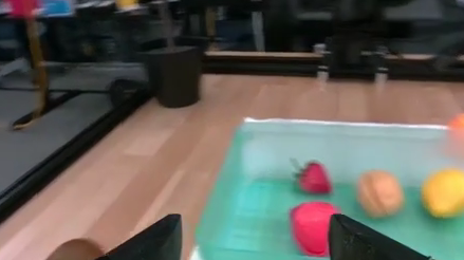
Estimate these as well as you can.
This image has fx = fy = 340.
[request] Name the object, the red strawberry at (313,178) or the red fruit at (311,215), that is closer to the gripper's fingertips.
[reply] The red fruit.
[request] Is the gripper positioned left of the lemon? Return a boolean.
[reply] True
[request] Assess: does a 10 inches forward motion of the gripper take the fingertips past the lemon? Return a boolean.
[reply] True
